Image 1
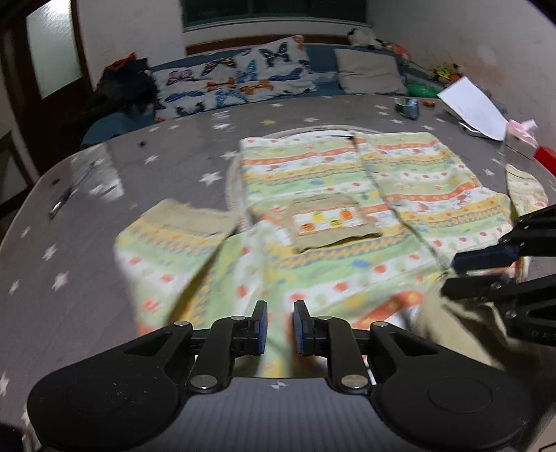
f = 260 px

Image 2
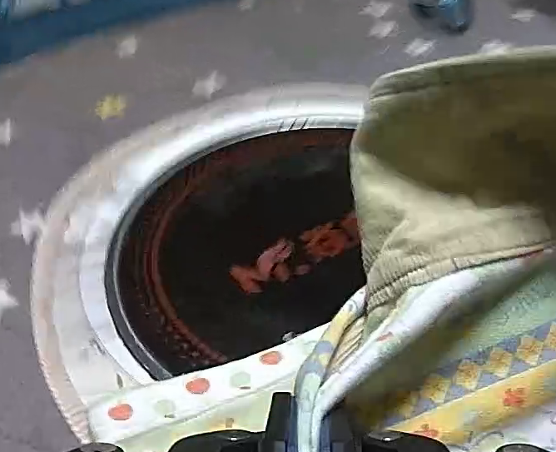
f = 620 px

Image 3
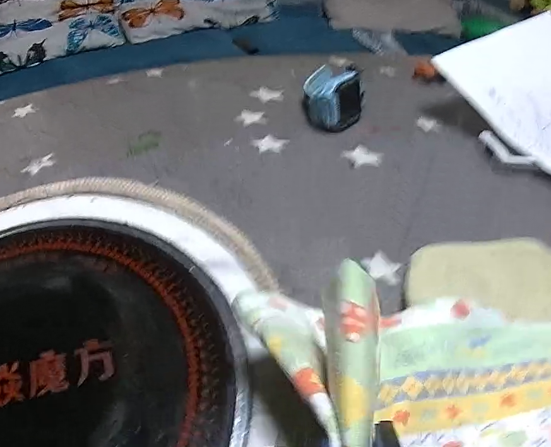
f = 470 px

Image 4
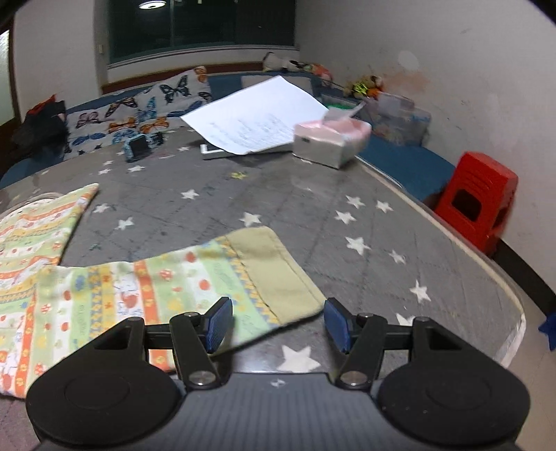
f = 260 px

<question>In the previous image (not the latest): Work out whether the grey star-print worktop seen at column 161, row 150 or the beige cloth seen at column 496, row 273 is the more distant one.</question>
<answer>The grey star-print worktop</answer>
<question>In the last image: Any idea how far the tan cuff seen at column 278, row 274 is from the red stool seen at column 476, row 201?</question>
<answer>119.0 cm</answer>
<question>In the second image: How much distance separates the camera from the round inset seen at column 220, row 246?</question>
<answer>32.5 cm</answer>
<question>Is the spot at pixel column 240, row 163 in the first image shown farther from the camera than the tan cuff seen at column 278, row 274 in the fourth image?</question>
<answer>Yes</answer>
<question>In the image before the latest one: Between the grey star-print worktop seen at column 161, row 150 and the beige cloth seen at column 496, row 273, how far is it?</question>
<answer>24.5 cm</answer>
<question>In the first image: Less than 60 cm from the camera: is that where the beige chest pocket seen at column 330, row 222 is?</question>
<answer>Yes</answer>
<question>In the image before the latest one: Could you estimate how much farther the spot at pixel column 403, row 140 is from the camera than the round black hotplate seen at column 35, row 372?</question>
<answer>18.1 cm</answer>
